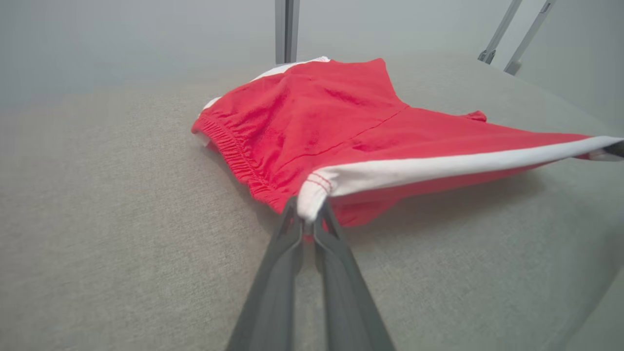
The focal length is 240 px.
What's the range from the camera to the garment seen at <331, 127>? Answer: Approximately 251 millimetres.
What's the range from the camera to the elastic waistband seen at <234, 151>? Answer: Approximately 197 millimetres.
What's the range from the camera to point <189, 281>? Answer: Approximately 153 millimetres.
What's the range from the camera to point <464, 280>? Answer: Approximately 181 millimetres.
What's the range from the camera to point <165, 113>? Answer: Approximately 269 millimetres.
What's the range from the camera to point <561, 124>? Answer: Approximately 354 millimetres.
